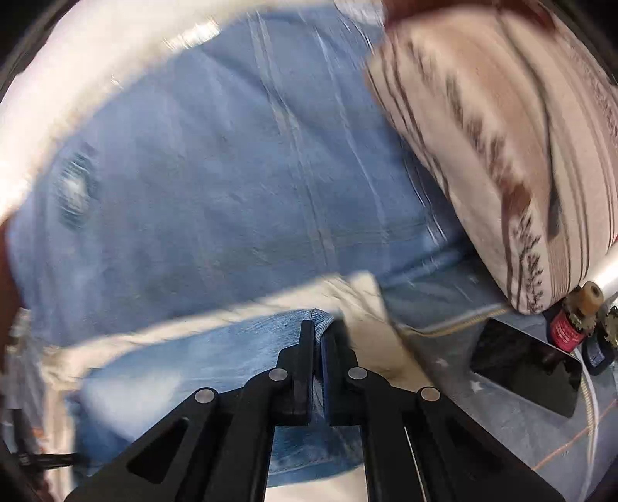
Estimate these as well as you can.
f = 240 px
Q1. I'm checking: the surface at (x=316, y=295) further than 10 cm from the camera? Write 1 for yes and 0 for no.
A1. 1

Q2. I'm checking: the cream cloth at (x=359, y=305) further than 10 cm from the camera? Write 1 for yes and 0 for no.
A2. 1

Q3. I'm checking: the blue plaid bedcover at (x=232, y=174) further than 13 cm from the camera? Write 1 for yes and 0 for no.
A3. 1

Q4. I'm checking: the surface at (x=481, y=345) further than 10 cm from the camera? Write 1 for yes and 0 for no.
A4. 1

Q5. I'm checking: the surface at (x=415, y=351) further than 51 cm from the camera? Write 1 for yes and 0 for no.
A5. 0

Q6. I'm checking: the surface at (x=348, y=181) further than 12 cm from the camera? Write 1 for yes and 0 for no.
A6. 1

